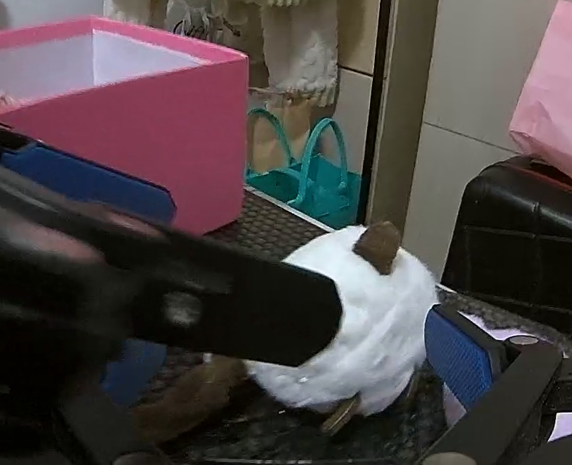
I wonder if the spot at (323, 301) is further away from the camera than the spot at (293, 260). Return a boolean.
false
Estimate the camera's range to the spot at (270, 215). No need to be exact.
36 centimetres
Tell me the distance from the viewpoint to the spot at (11, 14). No need to be exact.
128 centimetres
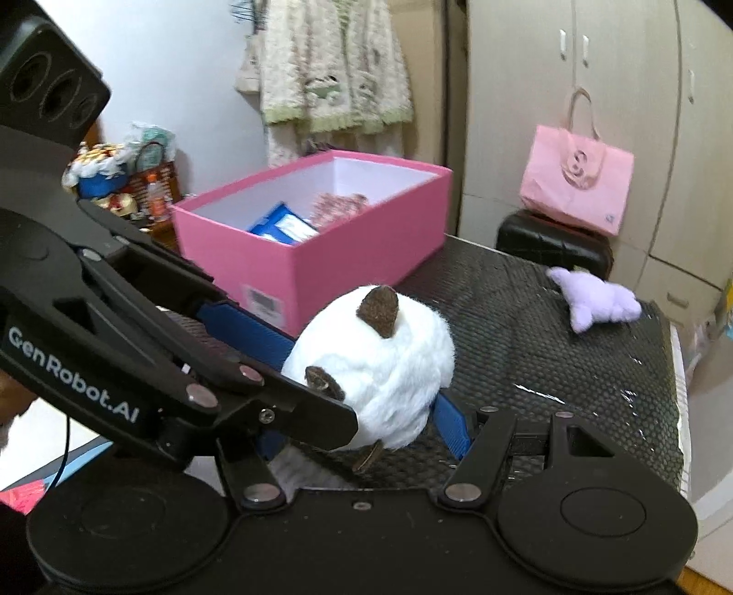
I wonder if the spot at (147, 388) is further away from the camera than the spot at (592, 124). Return a boolean.
false
Estimate the camera's range to the spot at (177, 581). No need to be exact.
3 centimetres
Tell me the distance from the viewpoint to the spot at (83, 273). No need to be exact.
8 centimetres
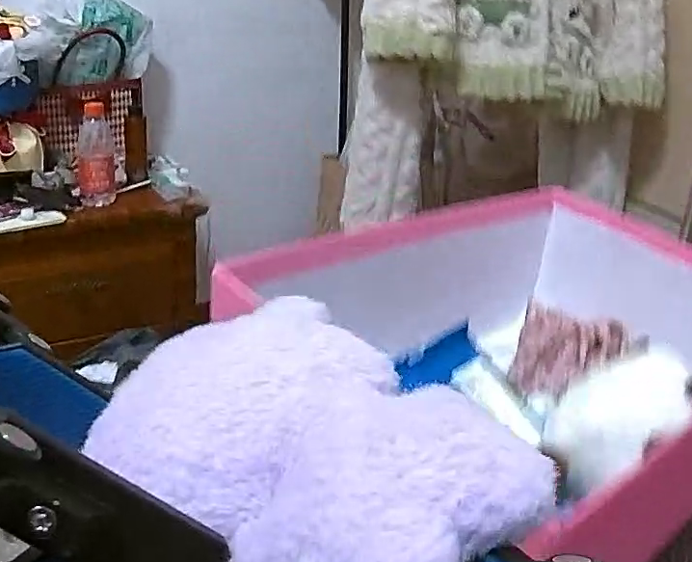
I wonder if the spot at (529, 66) is further away from the camera than the spot at (526, 226). Return a boolean.
true
Estimate the camera's range to the spot at (170, 314). No need to be exact.
126 centimetres
Tell me the distance from the viewpoint to the spot at (303, 166). No need to be exact.
172 centimetres
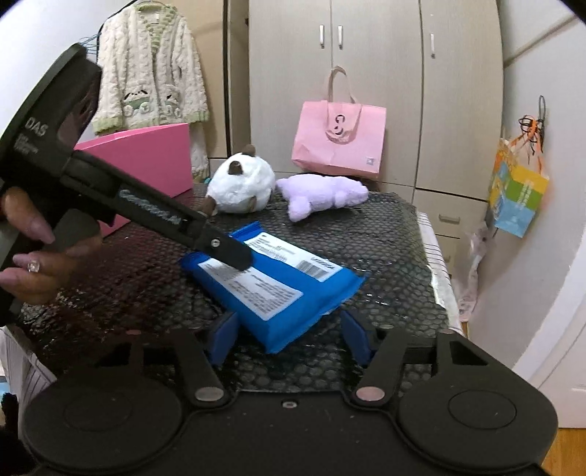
I wonder if the spot at (216, 153) is further away from the camera than the spot at (162, 341). Return a boolean.
true
Estimate the camera's range to the spot at (162, 130). No need to be exact.
33 centimetres
Tell me the distance from the viewpoint to the spot at (325, 324). No need to be exact.
17 centimetres
